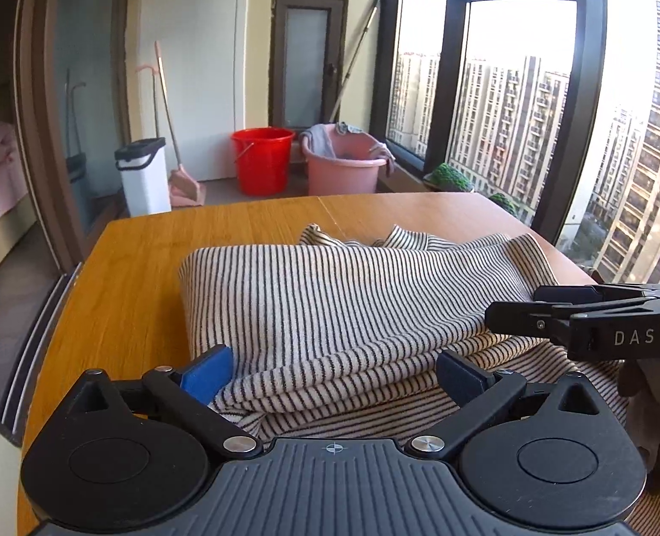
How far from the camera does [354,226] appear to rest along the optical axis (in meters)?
0.326

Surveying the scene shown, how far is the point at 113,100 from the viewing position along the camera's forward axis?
125.8 cm

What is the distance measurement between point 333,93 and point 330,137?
32.9 cm

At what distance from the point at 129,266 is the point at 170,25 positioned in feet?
5.732

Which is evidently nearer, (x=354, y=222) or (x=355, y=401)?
(x=355, y=401)

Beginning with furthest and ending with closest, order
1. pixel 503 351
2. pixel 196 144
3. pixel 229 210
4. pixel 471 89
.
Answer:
pixel 196 144, pixel 471 89, pixel 229 210, pixel 503 351

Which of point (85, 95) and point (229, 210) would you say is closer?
point (229, 210)

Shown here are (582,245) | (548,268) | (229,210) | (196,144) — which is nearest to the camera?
(548,268)

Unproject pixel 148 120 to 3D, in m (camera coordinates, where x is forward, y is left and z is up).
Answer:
(1.451, 1.023, 0.840)

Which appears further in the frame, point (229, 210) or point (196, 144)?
point (196, 144)

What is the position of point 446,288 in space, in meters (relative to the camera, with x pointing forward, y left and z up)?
(0.196, -0.075, -0.013)

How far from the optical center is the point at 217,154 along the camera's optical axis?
171.4 centimetres

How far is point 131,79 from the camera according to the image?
1.281 meters

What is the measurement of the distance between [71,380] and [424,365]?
0.693 feet

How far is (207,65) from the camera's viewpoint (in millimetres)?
1394

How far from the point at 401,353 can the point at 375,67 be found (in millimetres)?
1975

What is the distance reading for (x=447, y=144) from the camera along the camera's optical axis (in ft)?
4.192

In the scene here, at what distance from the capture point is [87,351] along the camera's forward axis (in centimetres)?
16.4

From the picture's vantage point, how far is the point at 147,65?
1.151m

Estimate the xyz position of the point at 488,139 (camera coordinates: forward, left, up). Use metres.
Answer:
(1.050, -0.607, 0.498)

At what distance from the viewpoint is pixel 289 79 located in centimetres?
161.5

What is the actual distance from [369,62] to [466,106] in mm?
829

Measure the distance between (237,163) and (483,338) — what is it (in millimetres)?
1613
